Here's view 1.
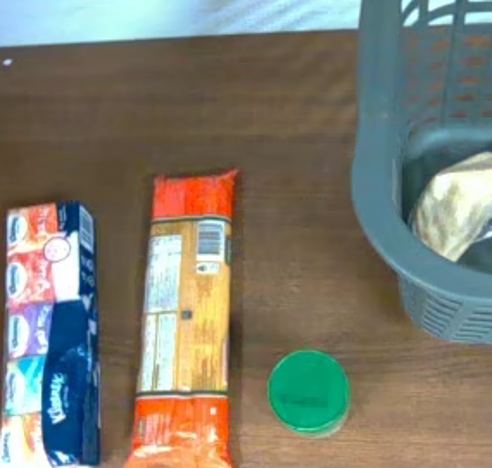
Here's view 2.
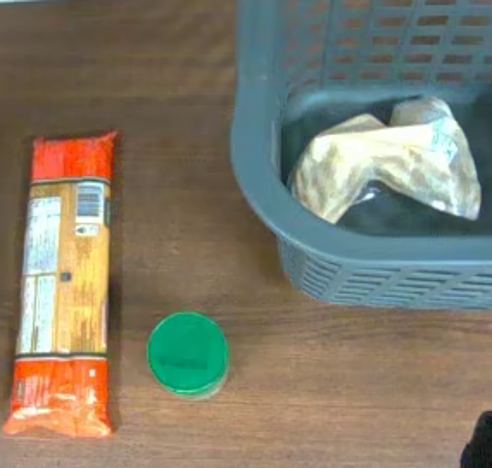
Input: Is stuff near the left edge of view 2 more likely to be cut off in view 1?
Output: no
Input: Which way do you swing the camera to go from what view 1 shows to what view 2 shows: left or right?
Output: right
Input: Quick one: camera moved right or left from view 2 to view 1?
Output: left
